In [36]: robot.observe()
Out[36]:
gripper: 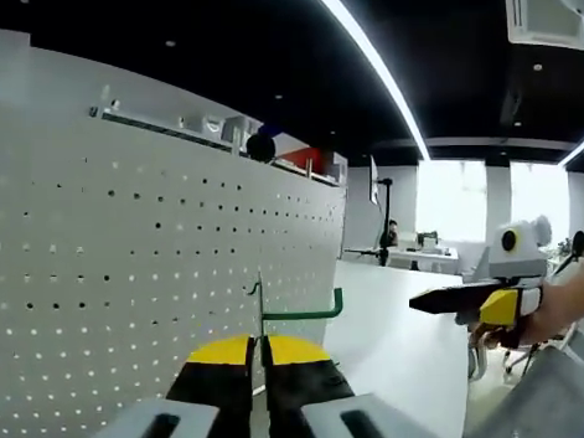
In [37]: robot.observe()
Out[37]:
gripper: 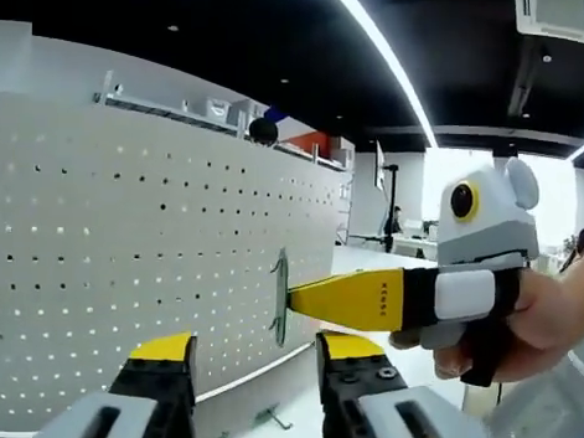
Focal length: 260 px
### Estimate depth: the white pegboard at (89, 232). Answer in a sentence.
Along the camera's viewing axis, the white pegboard at (89, 232) is 0.18 meters out.

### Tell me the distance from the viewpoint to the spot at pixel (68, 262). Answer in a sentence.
The z-distance from the camera to the spot at pixel (68, 262) is 0.16 meters.

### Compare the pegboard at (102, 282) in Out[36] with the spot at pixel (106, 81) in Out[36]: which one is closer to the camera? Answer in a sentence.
Of the pegboard at (102, 282) in Out[36] and the spot at pixel (106, 81) in Out[36], the one in front from the camera's view is the pegboard at (102, 282) in Out[36].

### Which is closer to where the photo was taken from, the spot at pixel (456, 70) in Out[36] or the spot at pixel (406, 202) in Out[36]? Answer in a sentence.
In the comparison between the spot at pixel (456, 70) in Out[36] and the spot at pixel (406, 202) in Out[36], the closer to the camera is the spot at pixel (456, 70) in Out[36].

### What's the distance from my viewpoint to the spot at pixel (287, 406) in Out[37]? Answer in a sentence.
The depth of the spot at pixel (287, 406) in Out[37] is 0.32 meters.

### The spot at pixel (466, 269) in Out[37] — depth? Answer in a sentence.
The camera is separated from the spot at pixel (466, 269) in Out[37] by 0.10 meters.

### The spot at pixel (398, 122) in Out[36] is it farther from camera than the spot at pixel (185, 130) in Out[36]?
Yes.

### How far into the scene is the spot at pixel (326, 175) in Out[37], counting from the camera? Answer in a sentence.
The distance from the camera to the spot at pixel (326, 175) in Out[37] comes out to 0.48 meters.

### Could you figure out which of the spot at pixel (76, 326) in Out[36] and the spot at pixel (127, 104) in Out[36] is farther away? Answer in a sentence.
From the camera's viewpoint, the farther of the spot at pixel (76, 326) in Out[36] and the spot at pixel (127, 104) in Out[36] is the spot at pixel (127, 104) in Out[36].

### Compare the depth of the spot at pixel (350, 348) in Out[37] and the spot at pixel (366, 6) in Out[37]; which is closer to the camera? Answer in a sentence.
In the depth comparison of the spot at pixel (350, 348) in Out[37] and the spot at pixel (366, 6) in Out[37], the closer one is the spot at pixel (350, 348) in Out[37].

